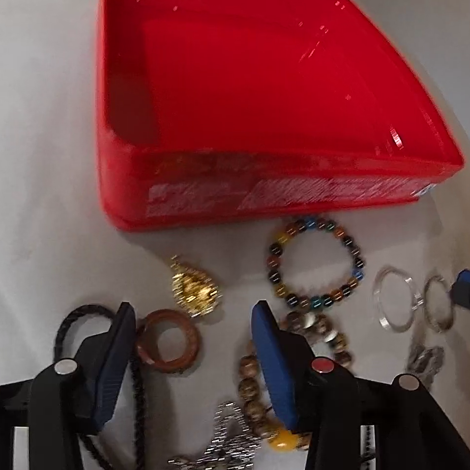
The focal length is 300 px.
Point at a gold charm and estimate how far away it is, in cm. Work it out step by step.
Position in the image: (196, 291)
Endpoints: (169, 266), (213, 310)
Span in the image = √((213 − 169)² + (310 − 266)²) = 62 px
Real span ≈ 2.9 cm
Distance = focal length × real span / span in the image = 300 × 2.9 / 62 = 14.0 cm
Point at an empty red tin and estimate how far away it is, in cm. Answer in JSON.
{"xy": [272, 92], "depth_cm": 20.4}
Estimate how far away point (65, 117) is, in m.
0.152
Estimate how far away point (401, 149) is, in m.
0.214
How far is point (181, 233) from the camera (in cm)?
14.5
